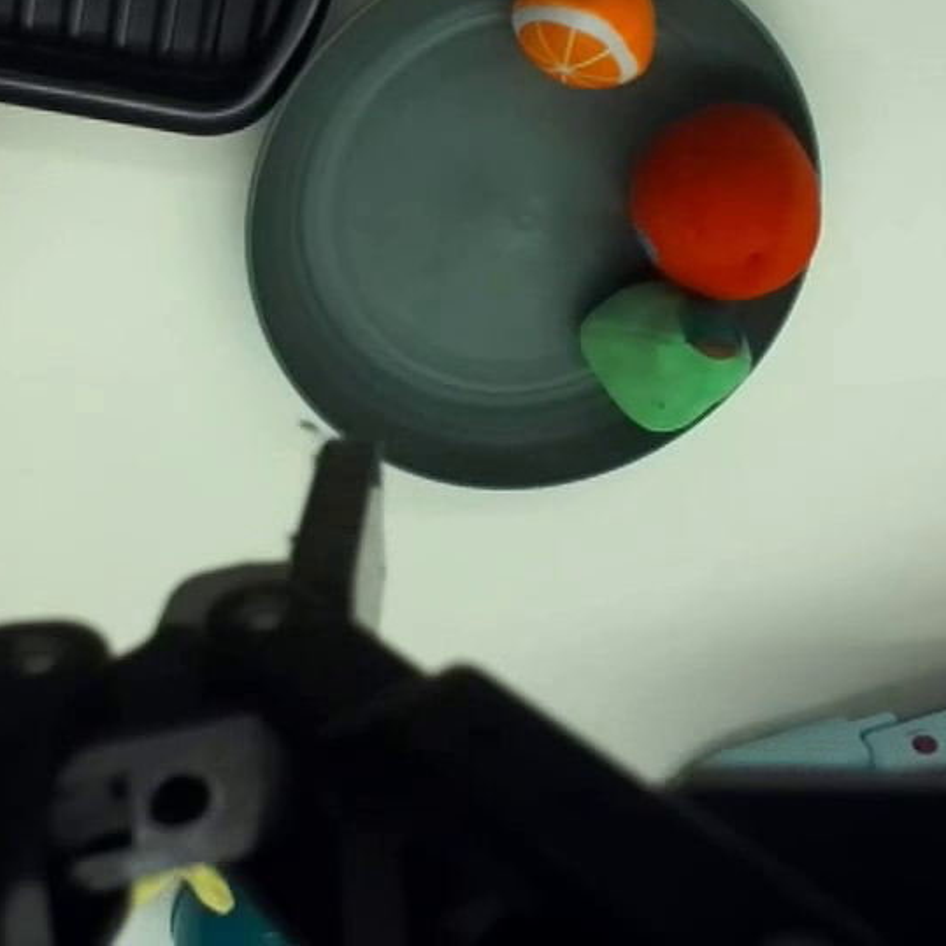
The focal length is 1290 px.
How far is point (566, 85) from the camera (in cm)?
54.5
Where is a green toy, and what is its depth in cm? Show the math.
Pixel: (652, 357)
Edge pixels: (605, 300), (715, 409)
Apparent size = √((715 - 605)² + (409 - 300)²) = 155 px
Actual size ≈ 6.7 cm
Distance = focal length · actual size / apparent size = 1290 · 6.7 / 155 = 55.8 cm
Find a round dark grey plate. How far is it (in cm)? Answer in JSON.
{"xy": [432, 209], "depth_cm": 55.8}
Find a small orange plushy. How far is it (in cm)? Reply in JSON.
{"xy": [583, 23], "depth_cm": 48.6}
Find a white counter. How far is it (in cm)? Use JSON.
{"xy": [81, 436], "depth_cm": 57.9}
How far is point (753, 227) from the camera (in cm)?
51.2
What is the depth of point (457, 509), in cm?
63.6
